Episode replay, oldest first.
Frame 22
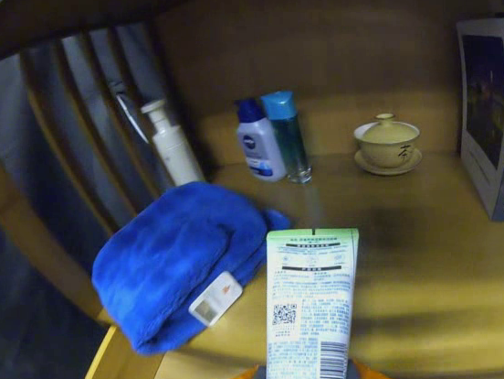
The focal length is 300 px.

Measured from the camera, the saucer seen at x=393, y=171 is 0.351 m away.
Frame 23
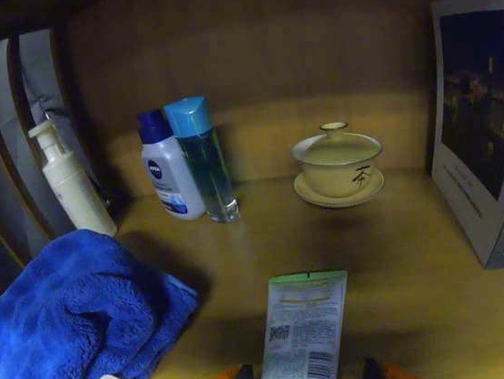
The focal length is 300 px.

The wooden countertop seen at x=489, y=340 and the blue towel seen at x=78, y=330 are 0.246 m apart.
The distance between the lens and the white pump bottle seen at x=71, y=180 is 0.297 m.
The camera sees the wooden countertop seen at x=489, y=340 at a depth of 0.117 m.
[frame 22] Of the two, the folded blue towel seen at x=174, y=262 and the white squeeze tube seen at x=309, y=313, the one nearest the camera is the white squeeze tube.
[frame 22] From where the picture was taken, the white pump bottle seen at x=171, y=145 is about 0.417 m away.
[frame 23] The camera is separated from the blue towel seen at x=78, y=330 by 0.126 m.
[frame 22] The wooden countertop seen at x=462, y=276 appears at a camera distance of 0.198 m.
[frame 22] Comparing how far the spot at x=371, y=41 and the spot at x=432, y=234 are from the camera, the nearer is the spot at x=432, y=234.
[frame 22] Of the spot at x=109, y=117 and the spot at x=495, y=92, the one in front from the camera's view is the spot at x=495, y=92.
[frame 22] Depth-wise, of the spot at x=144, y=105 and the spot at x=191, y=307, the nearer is the spot at x=191, y=307.
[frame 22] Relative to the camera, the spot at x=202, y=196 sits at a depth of 0.314 m.
